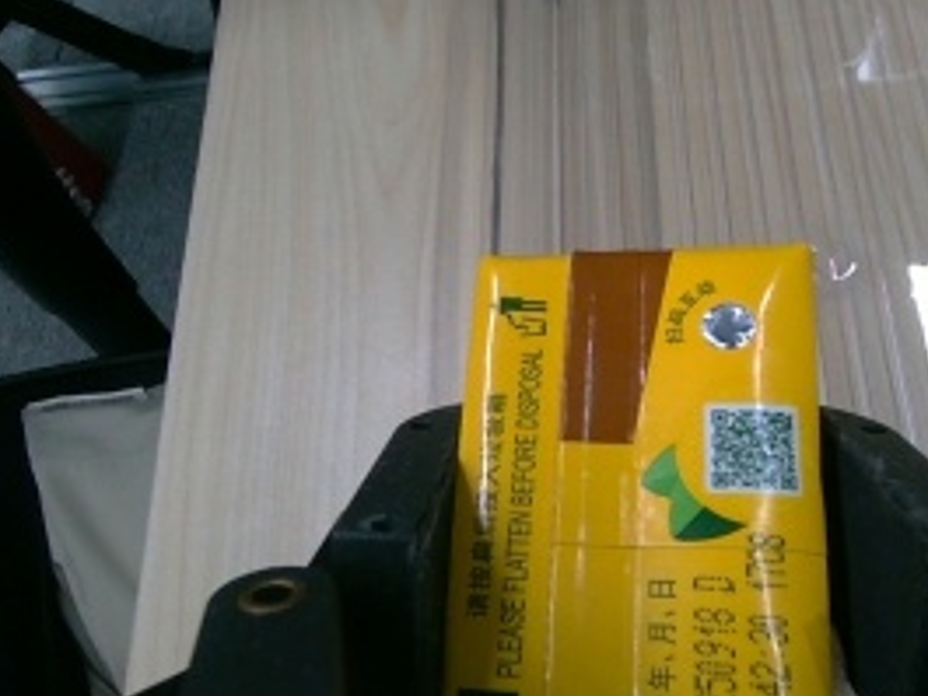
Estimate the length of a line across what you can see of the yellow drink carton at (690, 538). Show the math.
Real span ≈ 3.2 cm
Edge pixels: (453, 547), (824, 533)
Span in the image = √((824 − 453)² + (547 − 533)²) = 371 px
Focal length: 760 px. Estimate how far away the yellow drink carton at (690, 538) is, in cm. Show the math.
Depth = focal length × real span ÷ span in the image = 760 × 3.2 ÷ 371 = 6.6 cm
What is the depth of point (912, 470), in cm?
8.0
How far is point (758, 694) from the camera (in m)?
0.060
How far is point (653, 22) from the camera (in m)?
0.254
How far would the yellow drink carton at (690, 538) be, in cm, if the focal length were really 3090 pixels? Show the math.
Depth = focal length × real span ÷ span in the image = 3090 × 3.2 ÷ 371 = 26.7 cm
